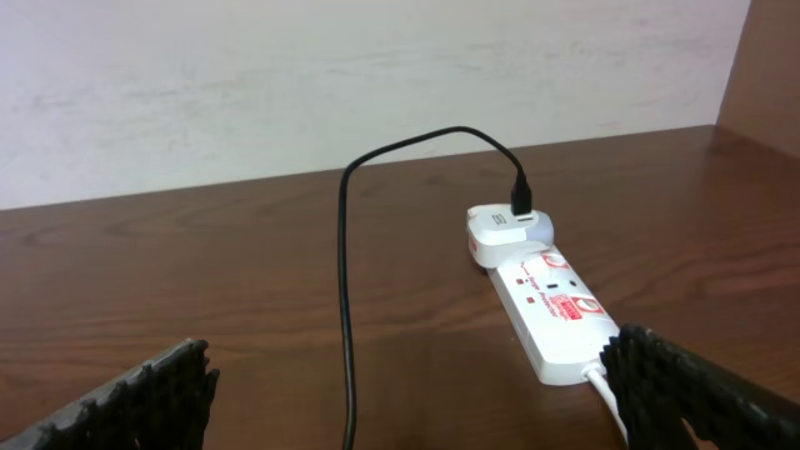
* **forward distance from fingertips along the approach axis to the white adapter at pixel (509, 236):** 23cm
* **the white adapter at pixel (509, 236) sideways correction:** right: 9cm
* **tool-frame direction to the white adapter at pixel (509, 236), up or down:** down
